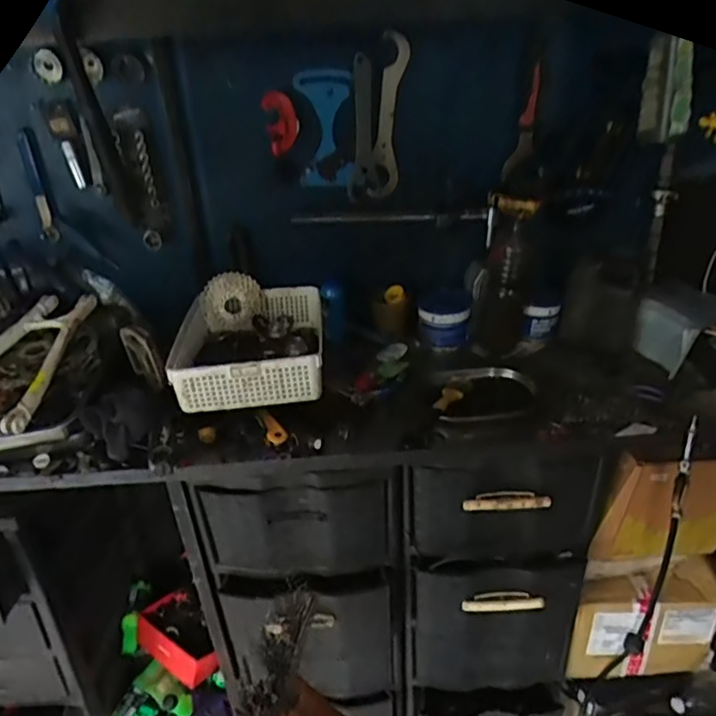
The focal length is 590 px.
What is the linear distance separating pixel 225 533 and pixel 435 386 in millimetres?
436

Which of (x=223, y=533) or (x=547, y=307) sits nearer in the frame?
(x=223, y=533)

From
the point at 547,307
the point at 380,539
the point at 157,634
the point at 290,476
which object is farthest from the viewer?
the point at 157,634

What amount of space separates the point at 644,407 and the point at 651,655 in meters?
0.608

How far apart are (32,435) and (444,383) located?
658mm

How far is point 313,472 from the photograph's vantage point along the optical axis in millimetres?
912

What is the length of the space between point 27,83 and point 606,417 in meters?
1.089

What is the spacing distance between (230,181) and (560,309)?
2.248 ft

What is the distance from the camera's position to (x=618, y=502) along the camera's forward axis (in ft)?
3.394

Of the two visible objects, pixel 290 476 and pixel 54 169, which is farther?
pixel 54 169

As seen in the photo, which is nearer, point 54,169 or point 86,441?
point 86,441

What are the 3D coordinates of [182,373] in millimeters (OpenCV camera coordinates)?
(-268, 24, 912)

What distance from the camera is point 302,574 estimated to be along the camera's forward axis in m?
1.040

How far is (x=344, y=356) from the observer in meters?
1.215

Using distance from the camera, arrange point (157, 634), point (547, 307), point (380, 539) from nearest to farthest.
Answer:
point (380, 539) < point (547, 307) < point (157, 634)

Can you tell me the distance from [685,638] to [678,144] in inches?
37.74

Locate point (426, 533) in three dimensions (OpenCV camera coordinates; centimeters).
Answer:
(11.9, 30.5, 103.1)

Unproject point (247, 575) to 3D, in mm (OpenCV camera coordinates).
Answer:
(-195, 384, 1050)

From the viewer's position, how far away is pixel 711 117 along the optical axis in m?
1.108

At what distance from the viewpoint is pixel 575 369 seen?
104.6 centimetres

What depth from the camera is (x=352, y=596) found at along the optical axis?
103.1 centimetres

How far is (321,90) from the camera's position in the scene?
3.359ft

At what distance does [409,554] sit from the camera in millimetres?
1059
